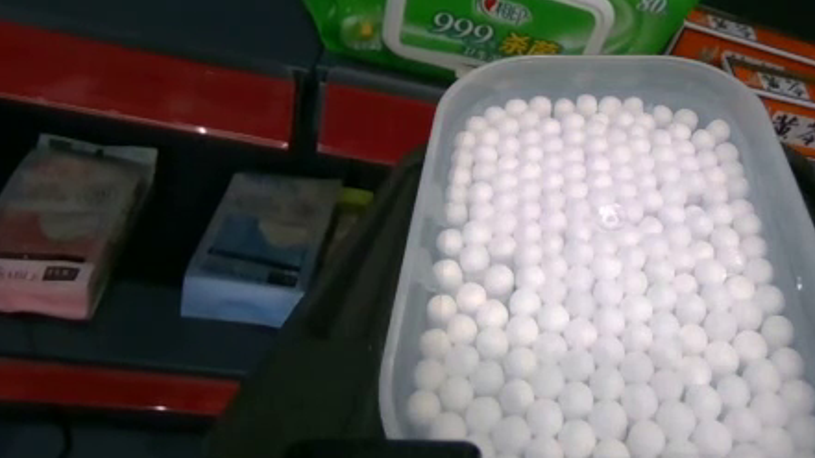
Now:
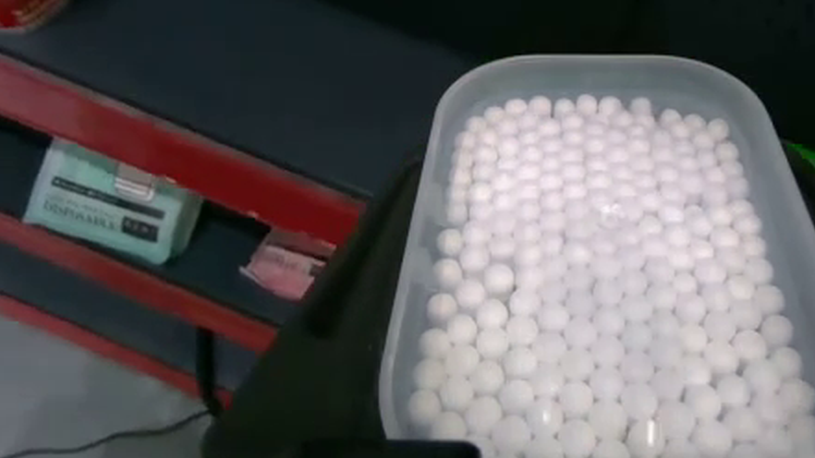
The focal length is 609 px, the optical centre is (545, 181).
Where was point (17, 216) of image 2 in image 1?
out of view
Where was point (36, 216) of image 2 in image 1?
out of view
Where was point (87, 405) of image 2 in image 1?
out of view
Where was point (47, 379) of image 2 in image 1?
out of view
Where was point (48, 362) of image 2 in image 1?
out of view
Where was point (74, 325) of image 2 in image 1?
out of view
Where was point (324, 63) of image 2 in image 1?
out of view
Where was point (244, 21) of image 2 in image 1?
out of view
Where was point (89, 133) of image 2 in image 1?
out of view
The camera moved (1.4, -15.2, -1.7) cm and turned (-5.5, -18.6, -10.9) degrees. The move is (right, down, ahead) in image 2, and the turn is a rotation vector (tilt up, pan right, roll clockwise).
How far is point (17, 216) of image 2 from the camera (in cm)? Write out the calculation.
In image 1: out of view, so can't triangulate
Depth ≈ 73.7 cm
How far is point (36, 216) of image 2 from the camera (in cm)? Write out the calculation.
In image 1: out of view, so can't triangulate
Depth ≈ 71.9 cm
